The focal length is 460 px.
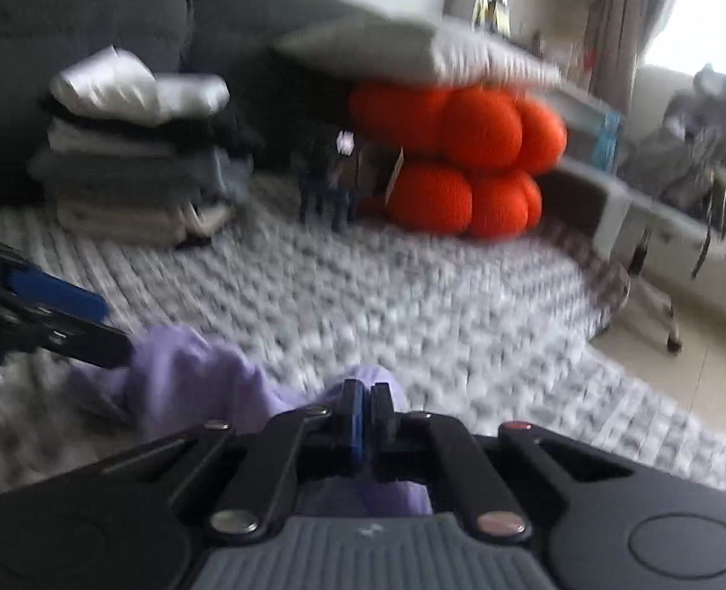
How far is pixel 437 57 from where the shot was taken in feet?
1.820

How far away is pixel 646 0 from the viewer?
148.2 centimetres

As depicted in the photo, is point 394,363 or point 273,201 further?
point 273,201

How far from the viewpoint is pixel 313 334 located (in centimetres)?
35.2

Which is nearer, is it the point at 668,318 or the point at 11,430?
the point at 11,430

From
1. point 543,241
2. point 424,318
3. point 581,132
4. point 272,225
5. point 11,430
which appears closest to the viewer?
point 11,430

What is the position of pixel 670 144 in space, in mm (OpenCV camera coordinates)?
(1073, -516, 1265)

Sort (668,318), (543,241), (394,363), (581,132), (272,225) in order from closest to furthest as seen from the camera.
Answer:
(394,363), (272,225), (543,241), (668,318), (581,132)

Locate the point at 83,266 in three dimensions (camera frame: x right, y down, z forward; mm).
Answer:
(-288, -28, 407)

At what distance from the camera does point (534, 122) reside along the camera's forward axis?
63.5 cm

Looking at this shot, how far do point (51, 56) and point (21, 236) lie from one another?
0.969 ft

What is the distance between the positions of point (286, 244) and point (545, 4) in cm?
194.9

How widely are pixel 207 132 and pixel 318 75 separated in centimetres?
49.3

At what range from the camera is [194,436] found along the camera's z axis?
3.30 inches

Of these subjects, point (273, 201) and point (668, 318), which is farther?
point (668, 318)

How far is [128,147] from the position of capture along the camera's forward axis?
41.5 centimetres

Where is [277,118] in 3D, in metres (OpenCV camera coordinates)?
(-0.160, -0.327, 0.796)

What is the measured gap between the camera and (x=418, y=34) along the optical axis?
0.573 m

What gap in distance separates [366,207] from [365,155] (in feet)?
0.312

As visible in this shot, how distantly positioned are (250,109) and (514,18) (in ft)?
4.743

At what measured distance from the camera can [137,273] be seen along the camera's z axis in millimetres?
416

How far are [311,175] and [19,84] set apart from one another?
46.9 cm

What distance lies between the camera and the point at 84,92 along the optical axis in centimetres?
35.9
